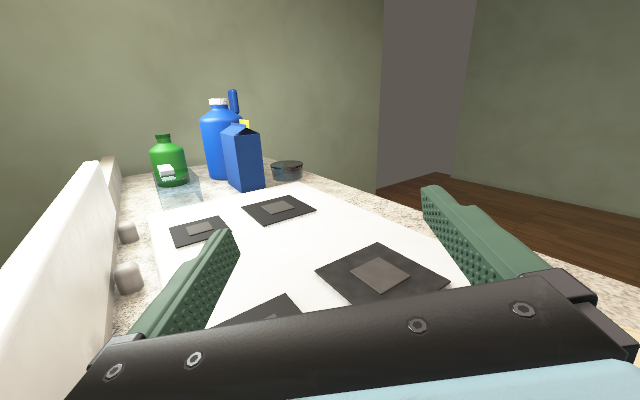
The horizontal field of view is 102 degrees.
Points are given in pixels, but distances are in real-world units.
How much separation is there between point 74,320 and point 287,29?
8.288 feet

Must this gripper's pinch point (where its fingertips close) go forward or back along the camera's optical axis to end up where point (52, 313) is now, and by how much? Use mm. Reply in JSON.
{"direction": "forward", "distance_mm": 173}

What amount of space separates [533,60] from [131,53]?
4459mm

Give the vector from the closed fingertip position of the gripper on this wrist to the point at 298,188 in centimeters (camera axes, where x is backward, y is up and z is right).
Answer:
(-120.8, 7.4, -11.5)

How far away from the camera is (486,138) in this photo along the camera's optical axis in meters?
4.064

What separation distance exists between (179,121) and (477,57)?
4.235 m

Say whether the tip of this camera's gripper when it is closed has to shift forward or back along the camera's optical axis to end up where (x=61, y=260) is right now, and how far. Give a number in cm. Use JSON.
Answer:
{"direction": "forward", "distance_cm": 24.5}

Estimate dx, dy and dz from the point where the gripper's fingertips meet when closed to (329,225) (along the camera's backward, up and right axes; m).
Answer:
(-0.793, -0.079, 0.032)

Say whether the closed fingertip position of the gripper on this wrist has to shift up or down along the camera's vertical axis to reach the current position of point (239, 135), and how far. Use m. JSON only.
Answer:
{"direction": "up", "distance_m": 0.333}

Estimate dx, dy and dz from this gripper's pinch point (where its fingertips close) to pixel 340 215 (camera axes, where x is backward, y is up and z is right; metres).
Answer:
(-0.872, -0.048, 0.078)

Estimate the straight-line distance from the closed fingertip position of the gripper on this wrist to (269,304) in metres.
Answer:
0.486

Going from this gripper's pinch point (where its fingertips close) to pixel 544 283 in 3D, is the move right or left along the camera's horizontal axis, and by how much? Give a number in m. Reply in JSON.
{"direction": "right", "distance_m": 0.045}

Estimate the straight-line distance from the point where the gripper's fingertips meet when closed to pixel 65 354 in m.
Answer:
0.412

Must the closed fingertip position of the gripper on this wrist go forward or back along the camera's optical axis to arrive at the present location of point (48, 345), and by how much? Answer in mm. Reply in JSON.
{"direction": "forward", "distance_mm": 144}

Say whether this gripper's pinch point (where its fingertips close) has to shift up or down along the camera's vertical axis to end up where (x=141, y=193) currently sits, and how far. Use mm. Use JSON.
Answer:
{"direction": "up", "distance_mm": 49}

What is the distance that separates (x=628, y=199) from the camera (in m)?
2.999

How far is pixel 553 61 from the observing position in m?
3.246

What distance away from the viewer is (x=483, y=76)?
390.4cm

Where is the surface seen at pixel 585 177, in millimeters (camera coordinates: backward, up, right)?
(-3250, 281, 3320)

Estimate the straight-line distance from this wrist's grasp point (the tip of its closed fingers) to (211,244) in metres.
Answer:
0.063
